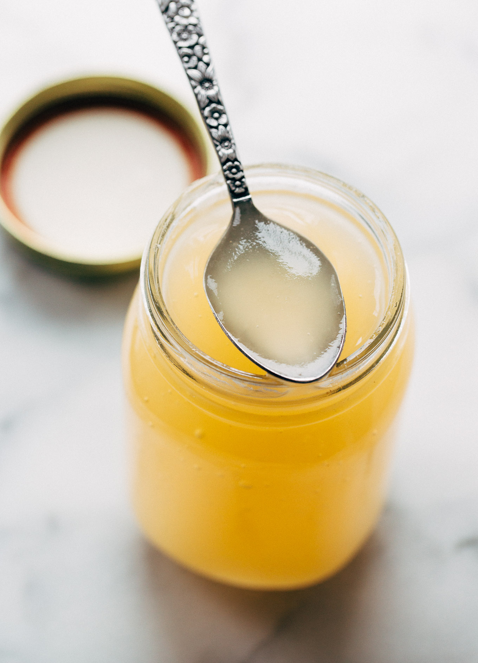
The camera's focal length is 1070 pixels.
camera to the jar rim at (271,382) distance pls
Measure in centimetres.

The depth is 27.1cm.

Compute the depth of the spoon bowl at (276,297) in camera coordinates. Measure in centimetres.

Roughly 28.9cm.

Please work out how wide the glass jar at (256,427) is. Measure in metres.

Somewhere near 0.076m.

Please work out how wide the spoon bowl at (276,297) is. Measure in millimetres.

roughly 34mm

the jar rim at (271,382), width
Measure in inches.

I'd say 2.7in.

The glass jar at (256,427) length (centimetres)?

Somewhere around 12.1cm.

